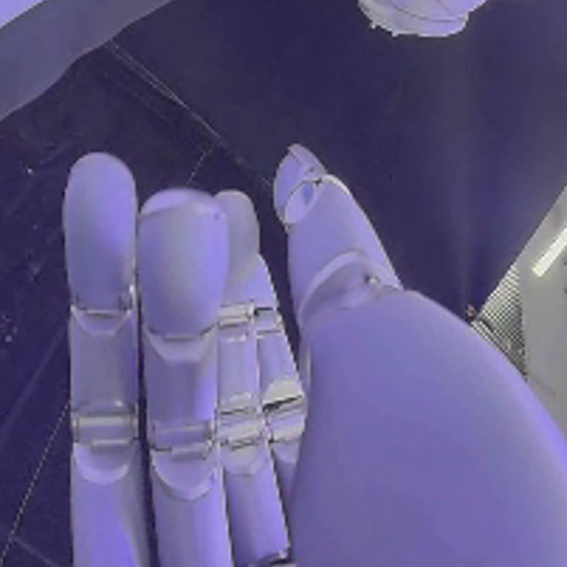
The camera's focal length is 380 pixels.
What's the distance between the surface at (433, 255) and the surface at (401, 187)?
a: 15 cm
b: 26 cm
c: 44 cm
b
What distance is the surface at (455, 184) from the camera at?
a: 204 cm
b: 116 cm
b
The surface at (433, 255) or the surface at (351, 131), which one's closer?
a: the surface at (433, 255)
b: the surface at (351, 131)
b
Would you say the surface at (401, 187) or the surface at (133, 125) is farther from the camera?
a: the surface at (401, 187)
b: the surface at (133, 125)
a
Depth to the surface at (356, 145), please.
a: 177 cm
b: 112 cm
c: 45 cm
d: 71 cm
b
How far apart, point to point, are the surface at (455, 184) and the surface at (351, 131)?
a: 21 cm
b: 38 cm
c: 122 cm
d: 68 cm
b
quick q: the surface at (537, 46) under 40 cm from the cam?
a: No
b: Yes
a
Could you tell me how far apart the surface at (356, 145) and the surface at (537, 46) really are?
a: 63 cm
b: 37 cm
a
